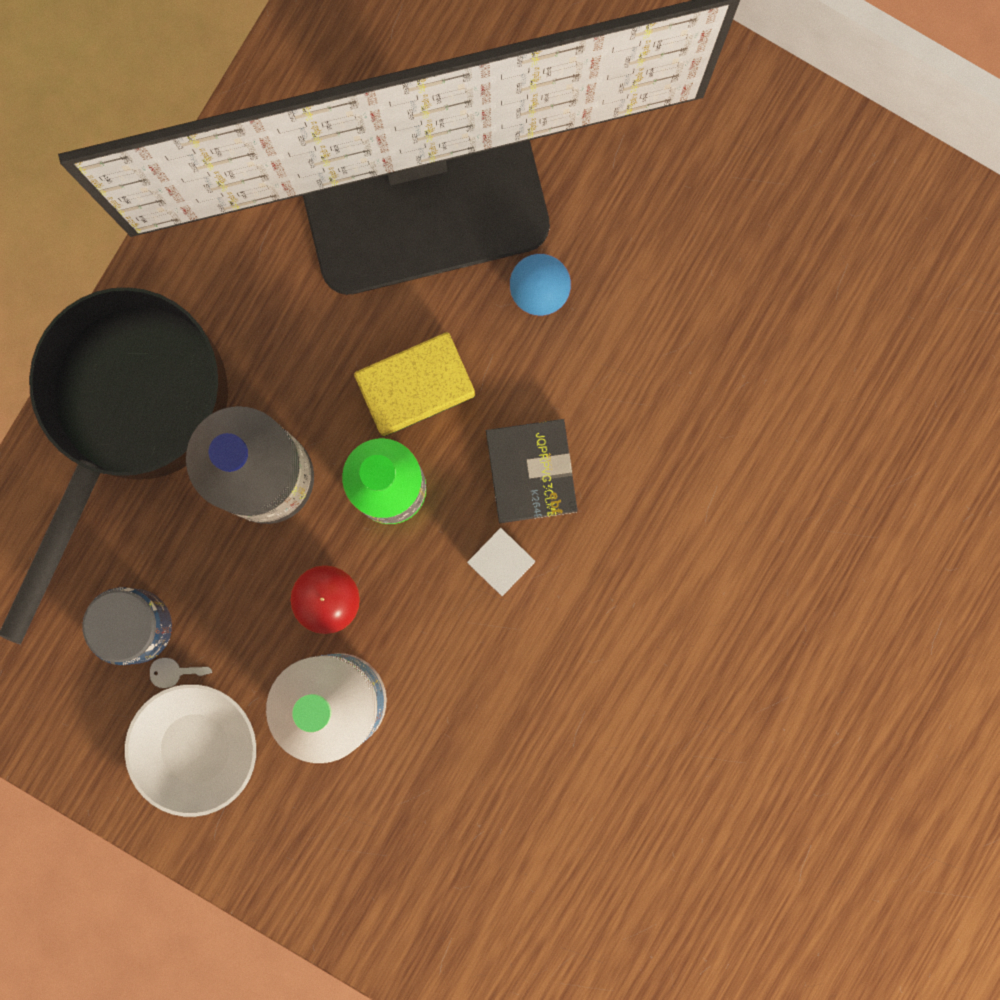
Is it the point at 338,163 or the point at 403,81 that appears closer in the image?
the point at 403,81

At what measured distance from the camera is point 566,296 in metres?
2.12

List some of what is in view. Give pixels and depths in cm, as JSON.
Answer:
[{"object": "bowl", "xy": [190, 750], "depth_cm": 212.5}, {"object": "monitor", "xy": [412, 147], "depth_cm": 196.0}]

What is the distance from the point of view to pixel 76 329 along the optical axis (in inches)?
83.82

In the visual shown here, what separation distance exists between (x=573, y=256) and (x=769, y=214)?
0.19m

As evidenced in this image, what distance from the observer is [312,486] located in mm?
2137

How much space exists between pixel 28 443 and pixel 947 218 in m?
0.89

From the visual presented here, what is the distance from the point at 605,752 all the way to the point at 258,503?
0.44 meters

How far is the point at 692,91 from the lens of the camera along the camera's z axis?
2.01 metres

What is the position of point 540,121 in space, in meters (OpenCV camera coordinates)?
(0.035, -0.328, 1.982)

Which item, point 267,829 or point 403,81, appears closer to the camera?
point 403,81

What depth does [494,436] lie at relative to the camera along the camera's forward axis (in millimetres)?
2117

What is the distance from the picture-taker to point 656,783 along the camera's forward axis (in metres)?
2.13

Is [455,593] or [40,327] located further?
[40,327]

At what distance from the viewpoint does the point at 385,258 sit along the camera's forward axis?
7.034 ft

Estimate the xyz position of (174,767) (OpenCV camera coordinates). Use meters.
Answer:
(-0.302, 0.248, 2.124)

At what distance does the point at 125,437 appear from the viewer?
7.025 ft

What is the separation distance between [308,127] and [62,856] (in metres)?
1.52
